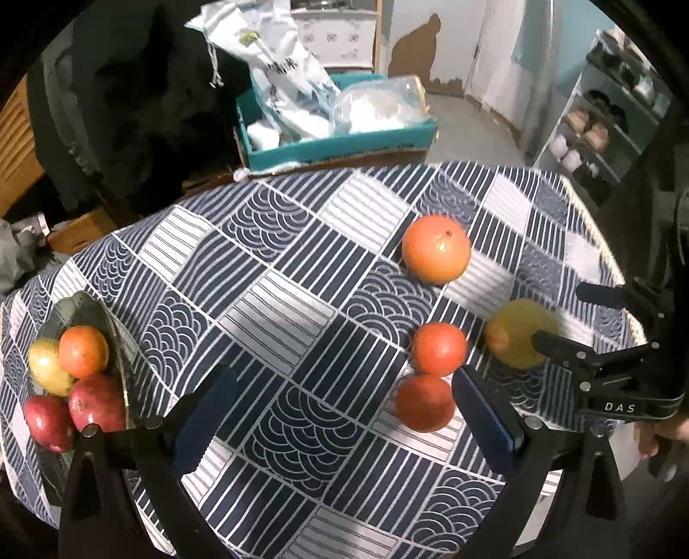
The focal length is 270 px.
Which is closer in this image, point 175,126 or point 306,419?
point 306,419

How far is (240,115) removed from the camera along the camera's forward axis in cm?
37.2

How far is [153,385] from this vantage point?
0.178 metres

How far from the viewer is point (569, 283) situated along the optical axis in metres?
0.256

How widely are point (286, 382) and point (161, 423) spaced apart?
135 millimetres

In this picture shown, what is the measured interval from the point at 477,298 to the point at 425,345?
103 mm

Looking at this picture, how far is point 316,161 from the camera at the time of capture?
1.283 ft

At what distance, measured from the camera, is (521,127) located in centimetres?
100.4

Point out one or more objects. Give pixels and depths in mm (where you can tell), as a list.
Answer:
- glass bowl (93, 308)
- teal box (340, 138): 365 mm
- shoe rack (603, 125)
- yellow mango (519, 333): 182 mm
- patterned tablecloth (276, 310): 219 mm
- big orange fruit (436, 248): 213 mm

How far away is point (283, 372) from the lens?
0.645 ft

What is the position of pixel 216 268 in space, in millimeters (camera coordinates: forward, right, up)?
(221, -115, 20)

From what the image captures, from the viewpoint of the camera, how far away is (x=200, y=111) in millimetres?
362

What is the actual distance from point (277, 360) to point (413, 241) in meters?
0.151

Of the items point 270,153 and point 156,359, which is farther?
point 270,153

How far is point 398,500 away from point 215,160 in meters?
0.745

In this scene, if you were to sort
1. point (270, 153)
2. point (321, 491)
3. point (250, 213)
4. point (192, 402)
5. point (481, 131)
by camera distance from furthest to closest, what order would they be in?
point (481, 131) → point (270, 153) → point (250, 213) → point (321, 491) → point (192, 402)

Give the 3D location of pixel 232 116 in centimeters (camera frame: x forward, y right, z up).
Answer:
(41.2, -22.1, 34.9)

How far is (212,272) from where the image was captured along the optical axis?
219 millimetres
